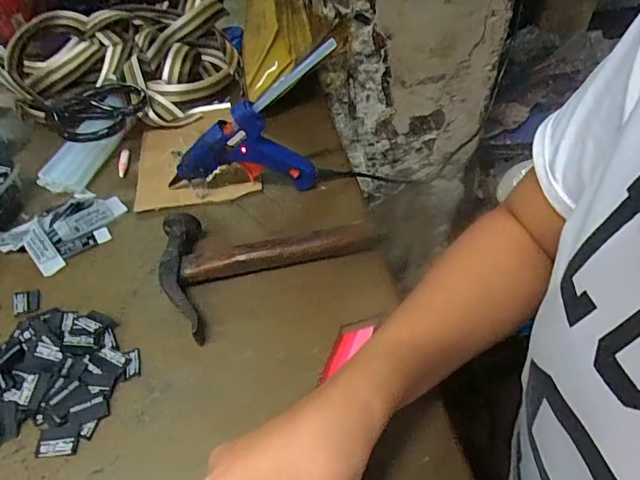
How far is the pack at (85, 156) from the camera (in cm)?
49.0
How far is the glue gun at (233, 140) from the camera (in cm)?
43.3
